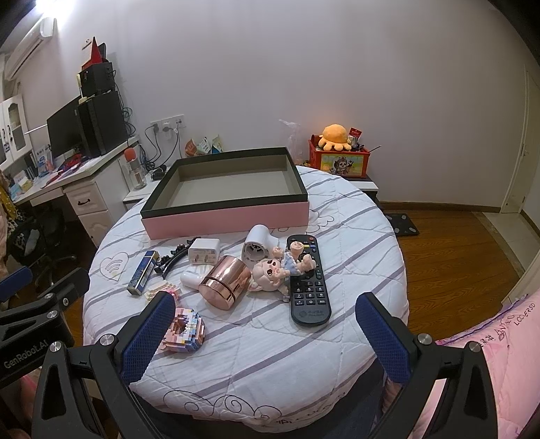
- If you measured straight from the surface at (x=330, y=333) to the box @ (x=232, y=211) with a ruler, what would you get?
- 225 mm
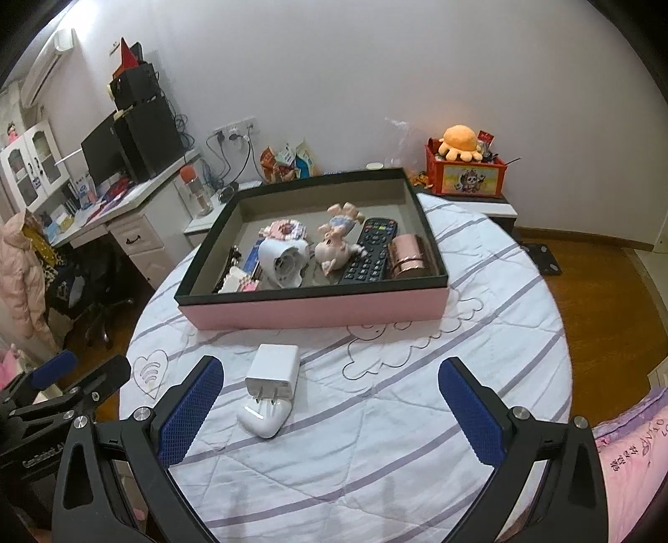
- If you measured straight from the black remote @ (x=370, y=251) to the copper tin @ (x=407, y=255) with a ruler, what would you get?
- 63 mm
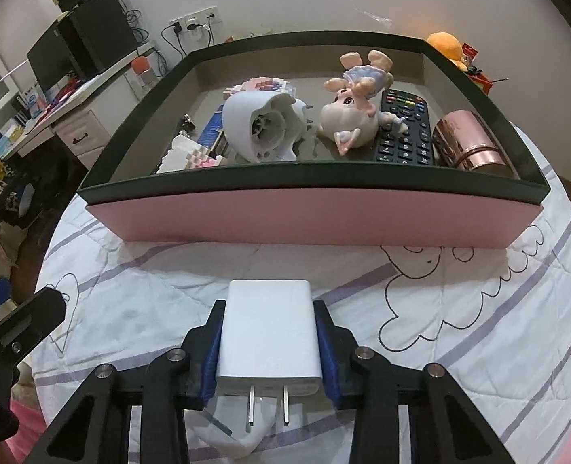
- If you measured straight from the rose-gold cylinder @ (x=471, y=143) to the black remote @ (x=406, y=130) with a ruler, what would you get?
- 50 mm
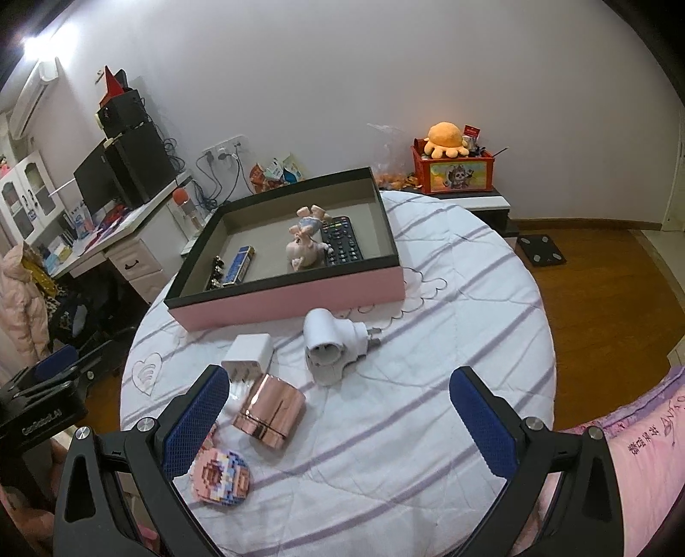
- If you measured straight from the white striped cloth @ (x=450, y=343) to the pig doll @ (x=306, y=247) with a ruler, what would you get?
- 194 mm
